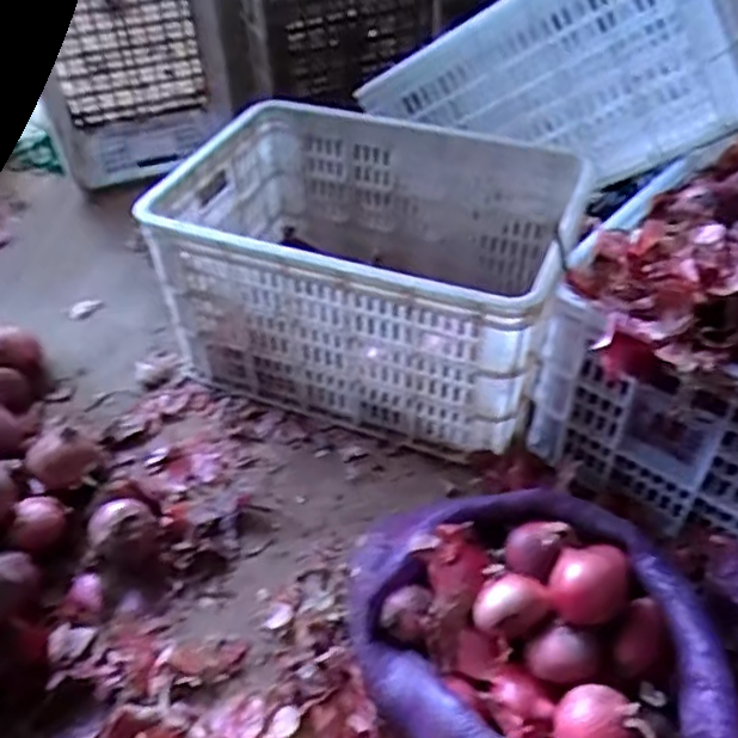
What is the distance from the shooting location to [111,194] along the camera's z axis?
5.435 ft

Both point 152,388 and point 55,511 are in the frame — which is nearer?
point 55,511

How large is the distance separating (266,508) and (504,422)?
0.323 m

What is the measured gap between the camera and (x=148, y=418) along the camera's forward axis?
106.1 centimetres

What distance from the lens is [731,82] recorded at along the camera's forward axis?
0.975 metres

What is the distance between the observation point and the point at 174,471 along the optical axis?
3.274 feet

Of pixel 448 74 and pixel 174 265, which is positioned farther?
pixel 448 74

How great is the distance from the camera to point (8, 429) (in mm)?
1002

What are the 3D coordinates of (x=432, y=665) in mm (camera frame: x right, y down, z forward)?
(64, 296, 723)

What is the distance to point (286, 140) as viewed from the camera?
3.937 feet

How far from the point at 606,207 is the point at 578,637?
1.013 meters

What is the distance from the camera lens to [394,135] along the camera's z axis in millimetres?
1124

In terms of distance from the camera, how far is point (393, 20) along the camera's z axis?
1525mm

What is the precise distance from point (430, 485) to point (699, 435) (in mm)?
345

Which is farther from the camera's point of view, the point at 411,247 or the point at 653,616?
the point at 411,247

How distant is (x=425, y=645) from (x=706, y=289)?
43.9 cm

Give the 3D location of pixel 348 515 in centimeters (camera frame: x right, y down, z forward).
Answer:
(-2.7, 19.2, 94.8)

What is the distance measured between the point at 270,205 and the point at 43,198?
1.912 ft

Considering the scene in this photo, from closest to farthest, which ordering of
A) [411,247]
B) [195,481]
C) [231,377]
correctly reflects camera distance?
[195,481], [231,377], [411,247]

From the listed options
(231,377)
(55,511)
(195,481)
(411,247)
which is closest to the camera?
(55,511)

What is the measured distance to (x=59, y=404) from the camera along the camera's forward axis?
3.569ft

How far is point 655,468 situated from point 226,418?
23.30 inches

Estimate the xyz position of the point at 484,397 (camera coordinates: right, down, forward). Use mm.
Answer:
(143, 35, 898)
